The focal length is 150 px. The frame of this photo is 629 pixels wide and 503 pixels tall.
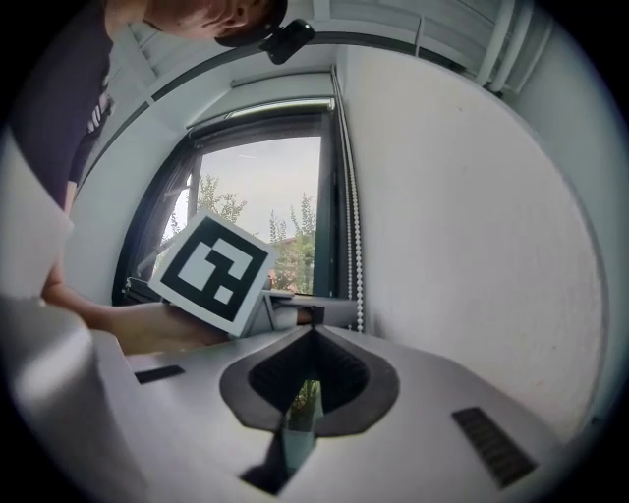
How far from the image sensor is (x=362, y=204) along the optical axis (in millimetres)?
245

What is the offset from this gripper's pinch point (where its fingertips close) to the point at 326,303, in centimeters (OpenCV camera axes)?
(1.6, -0.1, 3.7)

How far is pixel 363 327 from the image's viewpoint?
202 millimetres

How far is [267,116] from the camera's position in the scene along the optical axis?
473 millimetres

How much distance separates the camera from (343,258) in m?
0.239

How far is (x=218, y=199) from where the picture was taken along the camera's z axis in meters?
0.575

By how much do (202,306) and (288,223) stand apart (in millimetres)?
502

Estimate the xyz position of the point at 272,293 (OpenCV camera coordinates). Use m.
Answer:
(-0.037, 0.035, 0.117)

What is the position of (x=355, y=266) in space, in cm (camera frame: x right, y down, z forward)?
(6.1, 2.5, 23.2)

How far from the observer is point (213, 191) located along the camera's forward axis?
579 mm

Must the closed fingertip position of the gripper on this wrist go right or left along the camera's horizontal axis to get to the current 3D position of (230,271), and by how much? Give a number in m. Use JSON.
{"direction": "left", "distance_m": 0.047}

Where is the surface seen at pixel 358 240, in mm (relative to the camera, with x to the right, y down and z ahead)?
(69, -19, 245)

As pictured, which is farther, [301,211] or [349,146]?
[301,211]

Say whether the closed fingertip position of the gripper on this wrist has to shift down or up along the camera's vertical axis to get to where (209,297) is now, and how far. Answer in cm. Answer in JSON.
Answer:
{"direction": "up", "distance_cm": 2.6}

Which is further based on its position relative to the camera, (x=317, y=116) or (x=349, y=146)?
(x=317, y=116)

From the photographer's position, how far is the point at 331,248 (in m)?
0.283

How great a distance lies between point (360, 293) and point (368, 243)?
0.252ft

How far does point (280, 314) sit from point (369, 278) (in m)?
0.131

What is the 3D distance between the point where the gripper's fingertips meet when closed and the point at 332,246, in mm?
194

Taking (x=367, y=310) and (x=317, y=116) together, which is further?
(x=317, y=116)

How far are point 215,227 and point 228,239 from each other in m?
0.012

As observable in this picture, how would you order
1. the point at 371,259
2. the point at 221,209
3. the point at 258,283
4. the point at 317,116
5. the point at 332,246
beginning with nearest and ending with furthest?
1. the point at 258,283
2. the point at 371,259
3. the point at 332,246
4. the point at 317,116
5. the point at 221,209

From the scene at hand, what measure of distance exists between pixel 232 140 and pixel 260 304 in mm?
810

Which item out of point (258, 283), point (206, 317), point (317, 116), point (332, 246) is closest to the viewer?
point (206, 317)

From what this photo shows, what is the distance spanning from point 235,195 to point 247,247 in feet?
2.022

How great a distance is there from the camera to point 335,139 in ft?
1.240

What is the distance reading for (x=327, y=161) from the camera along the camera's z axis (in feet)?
1.185
